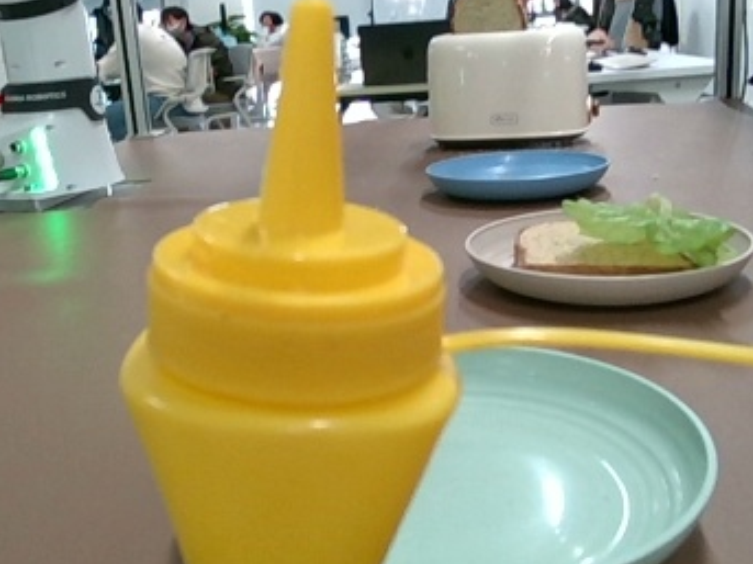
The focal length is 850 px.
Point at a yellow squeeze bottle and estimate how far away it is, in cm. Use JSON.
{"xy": [288, 382], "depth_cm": 9.3}
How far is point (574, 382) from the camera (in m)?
0.393
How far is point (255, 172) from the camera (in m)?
1.167
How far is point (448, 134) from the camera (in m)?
1.275
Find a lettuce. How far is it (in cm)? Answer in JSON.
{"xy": [655, 220], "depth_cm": 54.4}
